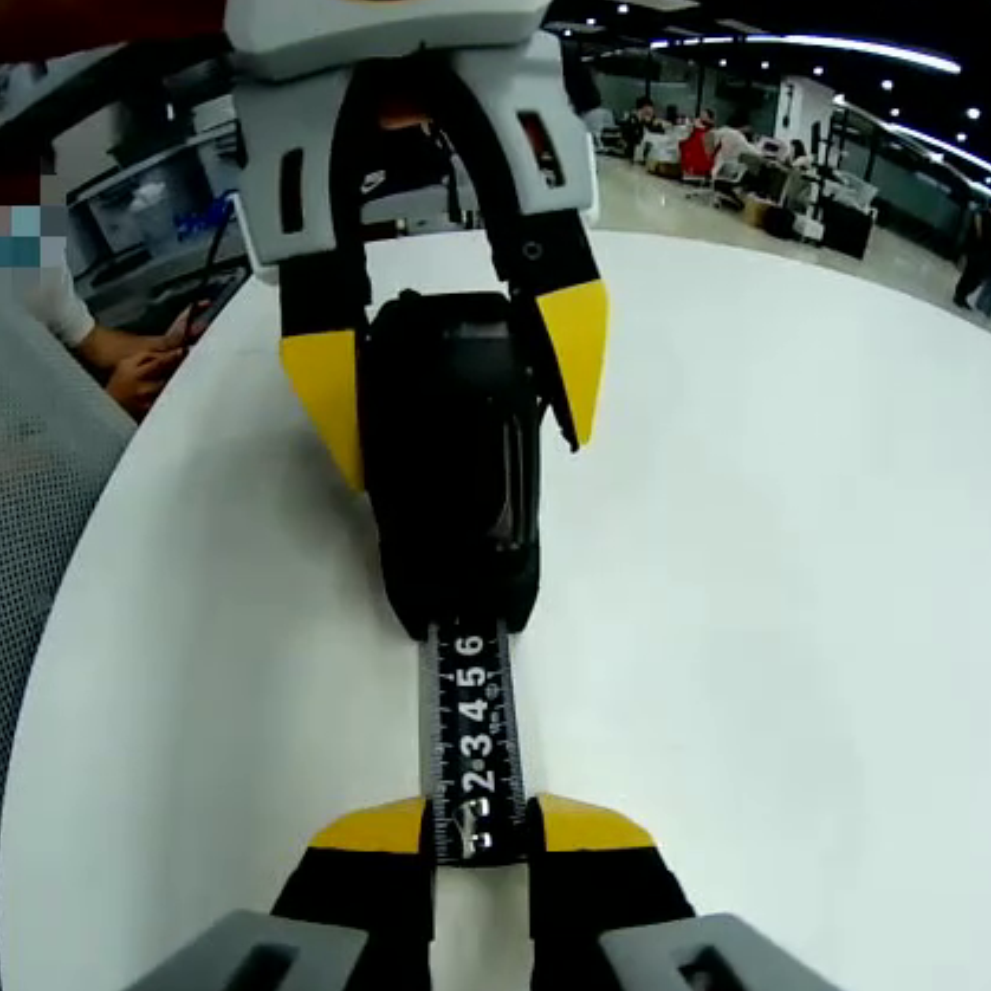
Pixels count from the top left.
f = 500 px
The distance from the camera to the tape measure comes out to 12.5cm.
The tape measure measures 2.3cm across.
